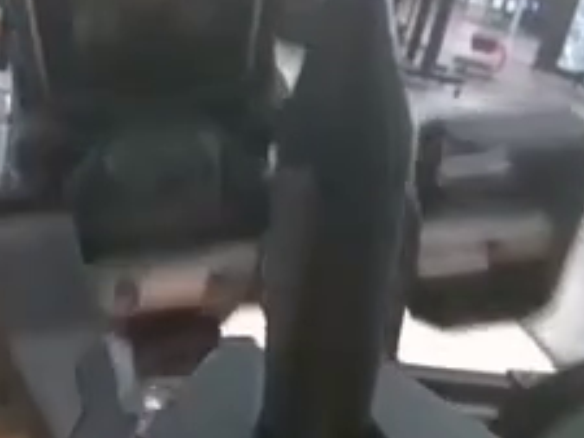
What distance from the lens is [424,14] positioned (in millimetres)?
4678

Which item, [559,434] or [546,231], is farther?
[559,434]

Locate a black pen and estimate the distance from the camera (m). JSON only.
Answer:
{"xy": [333, 177], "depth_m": 0.071}

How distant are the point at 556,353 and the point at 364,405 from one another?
2.765 m

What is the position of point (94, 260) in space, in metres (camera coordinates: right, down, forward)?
(-0.042, 0.009, 0.175)

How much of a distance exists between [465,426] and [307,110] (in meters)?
0.033

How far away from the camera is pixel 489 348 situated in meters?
0.675

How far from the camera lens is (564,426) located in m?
0.310

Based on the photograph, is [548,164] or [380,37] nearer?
[380,37]

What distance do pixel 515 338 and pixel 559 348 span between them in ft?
6.982

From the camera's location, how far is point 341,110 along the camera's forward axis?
2.78 inches

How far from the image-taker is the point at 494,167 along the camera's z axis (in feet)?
0.606

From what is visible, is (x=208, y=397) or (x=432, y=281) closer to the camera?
(x=208, y=397)

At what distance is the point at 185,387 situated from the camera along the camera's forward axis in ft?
0.286

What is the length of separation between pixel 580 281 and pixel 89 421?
3.398 m

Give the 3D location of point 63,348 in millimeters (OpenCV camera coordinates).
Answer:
(-41, 23, 148)

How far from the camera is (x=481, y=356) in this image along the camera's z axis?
0.659 m

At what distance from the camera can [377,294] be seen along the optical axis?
0.249 ft
